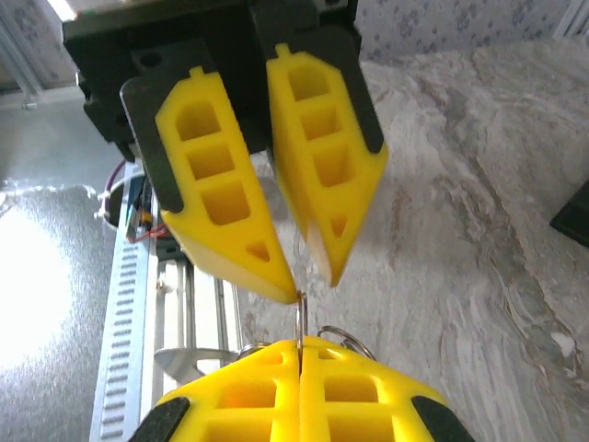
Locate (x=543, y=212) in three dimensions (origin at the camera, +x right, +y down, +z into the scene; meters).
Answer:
(0.292, -0.011, 0.420)

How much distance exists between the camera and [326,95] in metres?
0.101

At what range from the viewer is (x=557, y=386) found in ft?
0.999

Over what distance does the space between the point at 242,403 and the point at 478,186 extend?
1.487 feet

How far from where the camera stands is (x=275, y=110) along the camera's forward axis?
0.107 meters

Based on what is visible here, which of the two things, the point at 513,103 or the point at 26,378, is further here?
the point at 513,103

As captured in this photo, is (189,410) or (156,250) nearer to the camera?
(189,410)

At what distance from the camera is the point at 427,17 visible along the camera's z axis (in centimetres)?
66.1

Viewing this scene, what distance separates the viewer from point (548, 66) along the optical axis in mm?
615

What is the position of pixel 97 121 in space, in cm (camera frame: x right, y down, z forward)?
(-6.8, -3.4, 12.1)

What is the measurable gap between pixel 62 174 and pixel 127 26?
0.463 meters

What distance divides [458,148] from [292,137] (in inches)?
18.11

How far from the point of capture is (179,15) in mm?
101

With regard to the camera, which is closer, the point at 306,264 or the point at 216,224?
the point at 216,224

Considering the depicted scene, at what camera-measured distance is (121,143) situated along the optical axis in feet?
0.436

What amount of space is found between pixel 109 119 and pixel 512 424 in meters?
0.353

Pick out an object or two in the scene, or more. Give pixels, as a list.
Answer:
- keyring (299, 318)

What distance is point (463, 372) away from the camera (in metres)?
0.314
